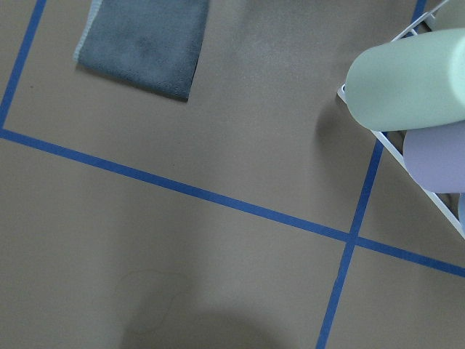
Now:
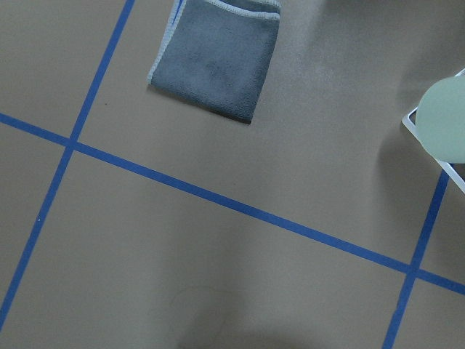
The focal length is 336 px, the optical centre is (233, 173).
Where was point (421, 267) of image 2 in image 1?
[359, 235]
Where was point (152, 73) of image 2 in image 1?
[78, 51]
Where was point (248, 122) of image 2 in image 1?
[185, 100]
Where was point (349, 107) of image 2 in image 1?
[285, 81]
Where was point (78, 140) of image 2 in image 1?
[4, 127]
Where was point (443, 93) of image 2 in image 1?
[368, 62]
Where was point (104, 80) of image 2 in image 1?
[27, 61]
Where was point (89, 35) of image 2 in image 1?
[8, 13]
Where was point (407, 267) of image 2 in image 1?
[347, 235]
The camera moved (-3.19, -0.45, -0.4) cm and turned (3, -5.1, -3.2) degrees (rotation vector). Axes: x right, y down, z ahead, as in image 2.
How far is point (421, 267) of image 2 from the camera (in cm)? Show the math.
In image 1: (359, 235)
Lens distortion: small
Corrected for the turn = (359, 235) rotated by (-3, 5.1, 3.2) degrees = (392, 264)
Parallax in x = 392 - 421 = -29 px
Pixels from centre = 392 - 233 = 159 px
Depth = (focal length · move right - pixels from centre · move ahead) / parallax = (336 · (-3.19) - 159 · (-0.4)) / (-29) = (-1071.84 - (-63.6)) / (-29) = -1008.24 / (-29) = 34.8 cm
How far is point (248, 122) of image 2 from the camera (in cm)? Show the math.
In image 1: (185, 100)
Lens distortion: small
Corrected for the turn = (185, 100) rotated by (-3, 5.1, 3.2) degrees = (219, 117)
Parallax in x = 219 - 248 = -29 px
Pixels from centre = 219 - 233 = -14 px
Depth = (focal length · move right - pixels from centre · move ahead) / parallax = (336 · (-3.19) - (-14) · (-0.4)) / (-29) = (-1071.84 - 5.6) / (-29) = -1077.44 / (-29) = 37.2 cm
